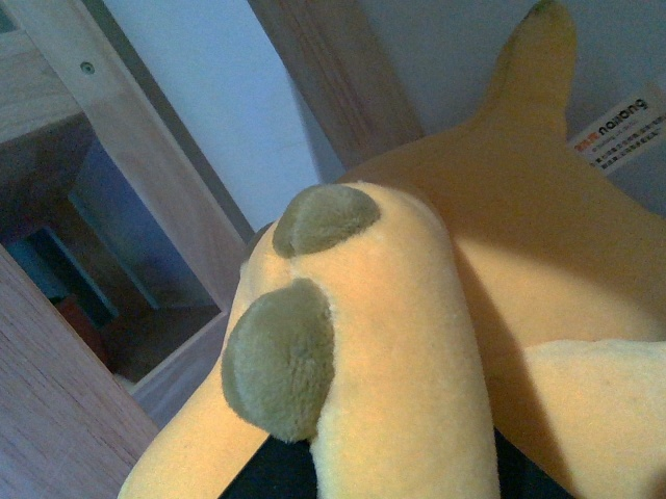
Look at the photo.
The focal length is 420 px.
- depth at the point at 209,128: 438 mm.
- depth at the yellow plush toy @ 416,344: 63 mm.
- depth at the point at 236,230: 475 mm.
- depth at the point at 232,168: 454 mm.
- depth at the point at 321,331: 62 mm.
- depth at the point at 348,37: 229 mm.
